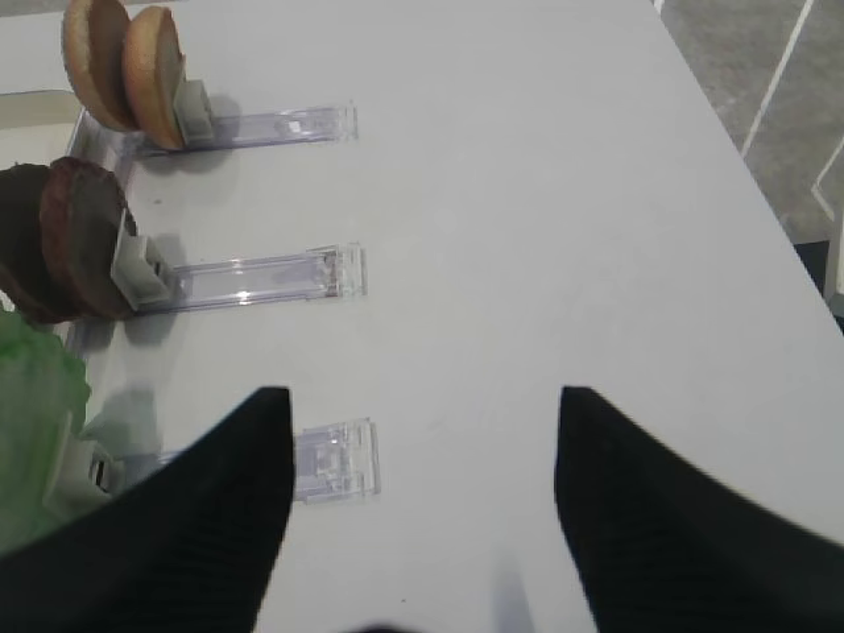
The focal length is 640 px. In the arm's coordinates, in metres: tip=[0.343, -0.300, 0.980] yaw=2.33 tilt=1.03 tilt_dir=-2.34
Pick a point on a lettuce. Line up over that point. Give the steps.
Lettuce: pixel (34, 409)
Going straight down, the gripper lands at: (447, 624)
Offset right in the image ≈ -0.154 m
Offset up in the image ≈ 0.061 m
Image right, in the arm's axes = (cos(yaw), sin(yaw)) = (cos(2.33), sin(2.33)) = (-0.688, 0.725)
Image up, in the arm's axes = (-sin(yaw), cos(yaw)) = (-0.725, -0.688)
Move = offset right × image right + offset up × image up = -0.154 × (-0.688, 0.725) + 0.061 × (-0.725, -0.688) = (0.062, -0.154) m
Target = tip + move = (0.343, -0.300) + (0.062, -0.154) = (0.405, -0.454) m
Length of the move = √(0.062² + (-0.154)²) = 0.166 m
Already lined up (within 0.02 m)? 0.166 ≥ 0.02, so no
